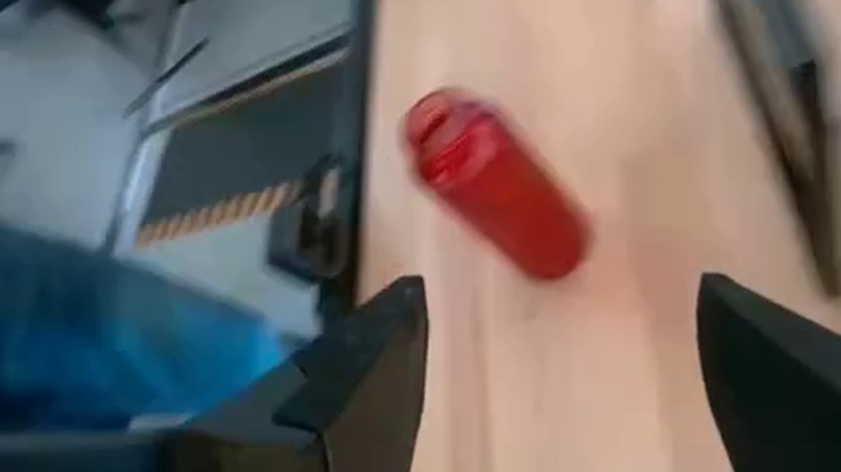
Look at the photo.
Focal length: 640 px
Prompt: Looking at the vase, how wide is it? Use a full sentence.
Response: Side to side, the width of the vase is about 4.7 cm.

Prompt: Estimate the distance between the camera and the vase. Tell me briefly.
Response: The depth of the vase is 31.6 cm.

